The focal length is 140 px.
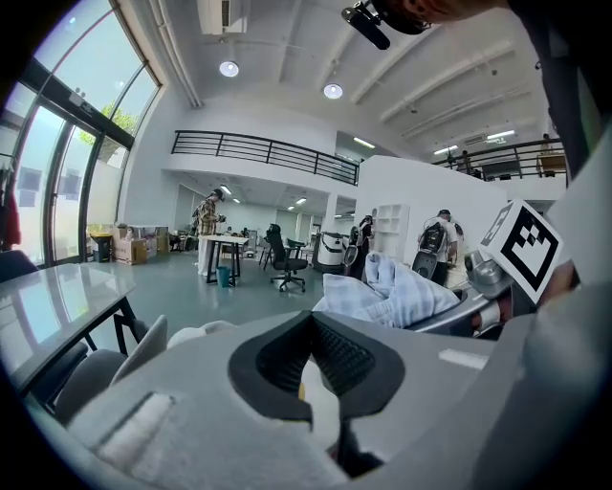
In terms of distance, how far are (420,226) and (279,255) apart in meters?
2.704

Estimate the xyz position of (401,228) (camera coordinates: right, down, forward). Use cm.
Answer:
(184.8, -33.1, 265.9)

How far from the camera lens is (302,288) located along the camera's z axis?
2312mm

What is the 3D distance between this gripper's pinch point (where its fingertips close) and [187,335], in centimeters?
75.5

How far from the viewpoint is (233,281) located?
2.030 meters

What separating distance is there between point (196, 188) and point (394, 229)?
7.029 meters

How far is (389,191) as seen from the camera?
3.170 meters

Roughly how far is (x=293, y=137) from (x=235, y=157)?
5.931 ft

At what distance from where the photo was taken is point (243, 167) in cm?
333.1

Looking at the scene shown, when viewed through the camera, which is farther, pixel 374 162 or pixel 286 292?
pixel 374 162

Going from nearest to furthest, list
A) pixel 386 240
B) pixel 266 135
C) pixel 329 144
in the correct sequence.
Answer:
pixel 386 240, pixel 266 135, pixel 329 144

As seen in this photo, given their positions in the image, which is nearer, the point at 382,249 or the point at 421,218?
the point at 421,218

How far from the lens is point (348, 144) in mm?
5130

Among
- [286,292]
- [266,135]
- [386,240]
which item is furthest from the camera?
[266,135]

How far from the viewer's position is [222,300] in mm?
1556

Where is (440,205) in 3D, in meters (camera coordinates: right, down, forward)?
(2.353, -0.710, 2.057)

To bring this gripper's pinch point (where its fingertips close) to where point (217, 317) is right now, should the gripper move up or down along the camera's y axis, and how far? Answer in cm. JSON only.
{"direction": "down", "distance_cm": 68.5}

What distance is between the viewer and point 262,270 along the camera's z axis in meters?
3.099

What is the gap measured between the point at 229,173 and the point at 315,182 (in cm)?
233.4

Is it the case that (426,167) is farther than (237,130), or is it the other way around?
(237,130)

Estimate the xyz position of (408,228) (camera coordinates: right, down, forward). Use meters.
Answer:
(2.049, -0.338, 2.670)

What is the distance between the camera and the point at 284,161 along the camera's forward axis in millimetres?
3754

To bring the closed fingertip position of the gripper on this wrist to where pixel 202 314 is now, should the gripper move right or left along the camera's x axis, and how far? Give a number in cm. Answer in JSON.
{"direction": "left", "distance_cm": 111.1}

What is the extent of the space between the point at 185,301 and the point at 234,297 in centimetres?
61.4

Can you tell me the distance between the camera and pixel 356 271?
3.001 meters

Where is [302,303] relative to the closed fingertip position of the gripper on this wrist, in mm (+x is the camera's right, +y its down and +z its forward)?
(-105, 745, 1759)

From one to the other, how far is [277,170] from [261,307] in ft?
11.139
